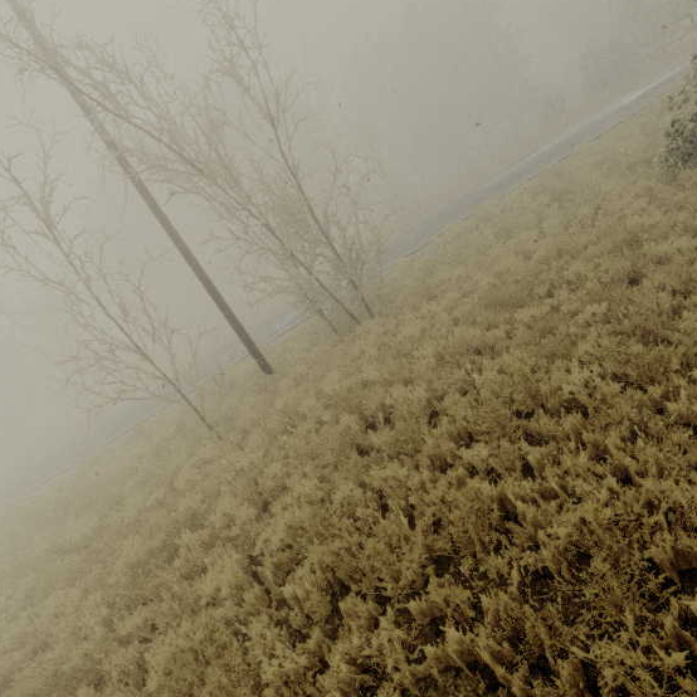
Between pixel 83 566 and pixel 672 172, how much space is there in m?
15.0

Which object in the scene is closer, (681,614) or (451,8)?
(681,614)

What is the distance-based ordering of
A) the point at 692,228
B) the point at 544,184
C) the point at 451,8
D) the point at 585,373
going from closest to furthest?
the point at 585,373 → the point at 692,228 → the point at 544,184 → the point at 451,8

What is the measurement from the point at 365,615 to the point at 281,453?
4.09m

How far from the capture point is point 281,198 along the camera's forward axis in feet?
35.5

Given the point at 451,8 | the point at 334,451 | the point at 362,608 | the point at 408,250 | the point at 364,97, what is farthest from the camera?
the point at 364,97

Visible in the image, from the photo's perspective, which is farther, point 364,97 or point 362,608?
point 364,97

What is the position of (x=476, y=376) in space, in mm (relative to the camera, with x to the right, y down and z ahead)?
(1981, 442, 6347)

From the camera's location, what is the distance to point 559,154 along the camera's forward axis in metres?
19.2

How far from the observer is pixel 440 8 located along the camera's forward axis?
110 feet

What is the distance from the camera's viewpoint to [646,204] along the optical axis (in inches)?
349

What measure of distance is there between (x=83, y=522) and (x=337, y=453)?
7.37 meters

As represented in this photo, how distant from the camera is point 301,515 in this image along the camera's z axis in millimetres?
5152

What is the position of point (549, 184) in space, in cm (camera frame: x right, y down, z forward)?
(677, -556, 1380)

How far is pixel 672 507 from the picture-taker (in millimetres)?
3395

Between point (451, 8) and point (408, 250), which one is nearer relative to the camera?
point (408, 250)

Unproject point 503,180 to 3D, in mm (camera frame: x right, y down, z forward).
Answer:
(7858, -8530, 20618)

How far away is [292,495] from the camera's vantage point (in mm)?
6263

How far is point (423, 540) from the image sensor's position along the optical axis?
4.41 metres
